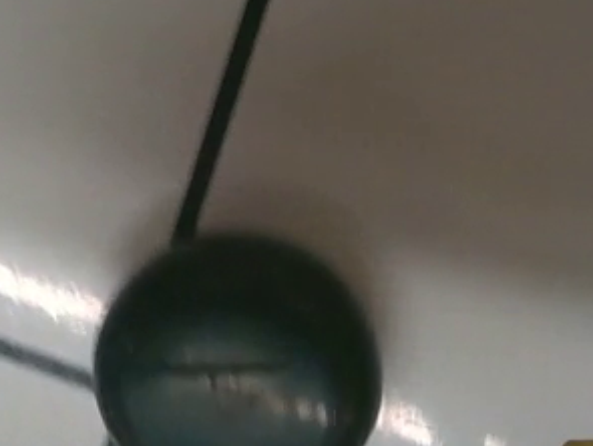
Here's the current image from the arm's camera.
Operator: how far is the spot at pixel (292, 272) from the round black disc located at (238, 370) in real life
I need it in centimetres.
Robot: Somewhere around 2 cm.
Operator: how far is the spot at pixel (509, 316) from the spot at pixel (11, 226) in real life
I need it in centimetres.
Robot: Somewhere around 9 cm.
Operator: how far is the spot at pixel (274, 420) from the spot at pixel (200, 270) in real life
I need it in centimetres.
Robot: Somewhere around 3 cm.
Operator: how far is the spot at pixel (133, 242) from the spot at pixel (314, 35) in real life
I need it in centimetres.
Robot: Somewhere around 5 cm.
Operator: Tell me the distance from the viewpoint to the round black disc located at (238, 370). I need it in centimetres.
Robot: 13 cm from the camera.
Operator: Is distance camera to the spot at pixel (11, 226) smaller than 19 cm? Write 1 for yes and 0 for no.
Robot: 1
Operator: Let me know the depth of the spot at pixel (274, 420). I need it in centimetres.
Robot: 13 cm.
